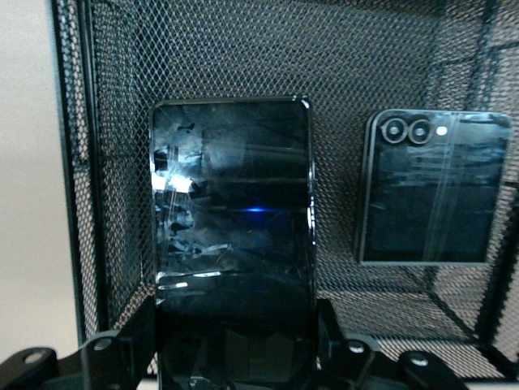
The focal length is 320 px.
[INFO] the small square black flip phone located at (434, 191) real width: 7.2 cm.
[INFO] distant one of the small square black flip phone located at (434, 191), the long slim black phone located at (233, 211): The small square black flip phone.
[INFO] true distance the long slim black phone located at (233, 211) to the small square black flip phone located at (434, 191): 10.5 cm.
